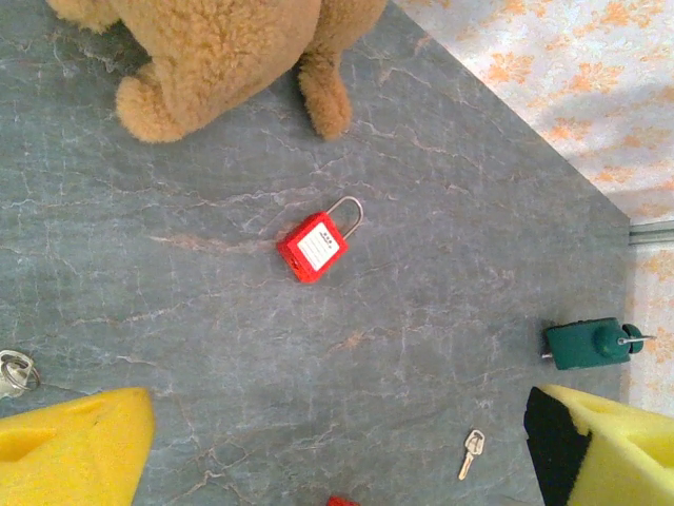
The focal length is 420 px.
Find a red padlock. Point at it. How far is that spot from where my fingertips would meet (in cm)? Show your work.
Where the fingertips would meet: pixel (337, 407), depth ≈ 9.4 cm
Red padlock: pixel (314, 245), depth ≈ 32.4 cm
Ahead = object depth − fingertip depth = 32.4 − 9.4 = 23.0 cm
Right of the fingertips ≈ -1.5 cm
Down from the fingertips ≈ -4.2 cm
Straight-line distance = √(ahead² + right² + down²) = √(23.0² + (-1.5)² + (-4.2)²) = 23.4 cm
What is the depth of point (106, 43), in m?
0.267
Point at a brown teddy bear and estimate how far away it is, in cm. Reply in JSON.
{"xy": [218, 52], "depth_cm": 19.4}
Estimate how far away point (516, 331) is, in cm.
50.8
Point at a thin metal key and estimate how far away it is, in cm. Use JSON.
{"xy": [476, 438], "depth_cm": 45.1}
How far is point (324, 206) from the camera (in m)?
0.357
